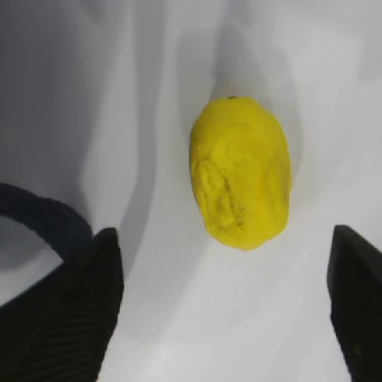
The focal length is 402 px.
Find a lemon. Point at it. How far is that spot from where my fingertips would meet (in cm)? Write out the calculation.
Where the fingertips would meet: at (222, 254), depth: about 12.1 cm
Lemon: at (240, 172), depth: about 17.4 cm
Forward = object depth - fingertip depth = 17.4 - 12.1 = 5.3 cm
Right of the fingertips: about 0.7 cm
Down from the fingertips: about -2.4 cm
Total distance = sqrt(forward^2 + right^2 + down^2) = sqrt(5.3^2 + 0.7^2 + (-2.4)^2) = 5.9 cm
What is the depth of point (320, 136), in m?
0.210
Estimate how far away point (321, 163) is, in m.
0.212
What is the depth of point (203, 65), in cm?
20.9
